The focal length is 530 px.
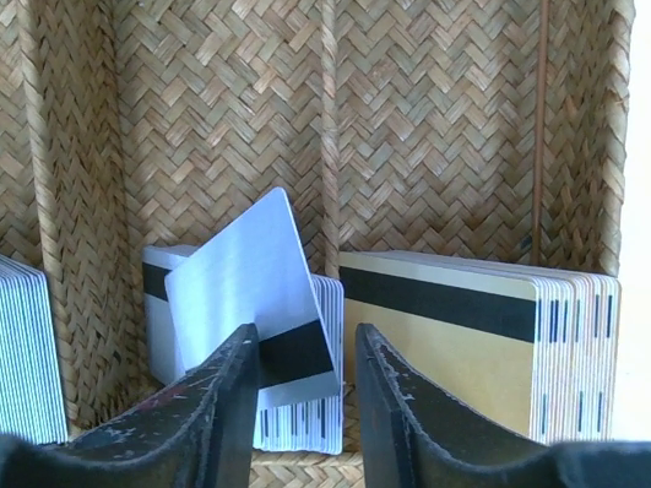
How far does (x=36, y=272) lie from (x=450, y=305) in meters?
0.131

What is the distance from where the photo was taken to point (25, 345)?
157 mm

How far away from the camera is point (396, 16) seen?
0.670ft

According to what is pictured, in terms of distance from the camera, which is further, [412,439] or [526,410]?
[526,410]

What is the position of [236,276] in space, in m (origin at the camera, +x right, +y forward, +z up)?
(-0.027, 0.158, -0.010)

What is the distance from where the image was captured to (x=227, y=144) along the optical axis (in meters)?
0.212

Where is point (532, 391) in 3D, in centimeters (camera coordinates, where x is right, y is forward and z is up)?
(6.2, 15.8, -4.4)

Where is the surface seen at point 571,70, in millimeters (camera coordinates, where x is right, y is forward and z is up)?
(87, 189, 61)

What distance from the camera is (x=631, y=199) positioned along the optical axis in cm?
21.3

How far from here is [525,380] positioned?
0.159m

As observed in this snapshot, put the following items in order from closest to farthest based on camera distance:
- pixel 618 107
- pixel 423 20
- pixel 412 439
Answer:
1. pixel 412 439
2. pixel 618 107
3. pixel 423 20

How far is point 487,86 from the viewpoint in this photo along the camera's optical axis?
0.208 m

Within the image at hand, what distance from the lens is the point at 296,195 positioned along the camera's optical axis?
21.5cm

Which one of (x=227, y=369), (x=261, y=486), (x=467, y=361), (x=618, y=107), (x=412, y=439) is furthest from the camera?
(x=261, y=486)

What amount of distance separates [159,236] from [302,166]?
6.5cm

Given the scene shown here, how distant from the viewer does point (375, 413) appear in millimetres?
88

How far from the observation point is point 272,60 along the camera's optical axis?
0.207 meters

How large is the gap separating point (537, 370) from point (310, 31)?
0.146 meters

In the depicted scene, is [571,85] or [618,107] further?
[571,85]

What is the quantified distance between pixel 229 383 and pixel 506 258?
0.152m

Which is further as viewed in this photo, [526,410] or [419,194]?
[419,194]

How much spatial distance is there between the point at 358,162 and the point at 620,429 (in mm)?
163
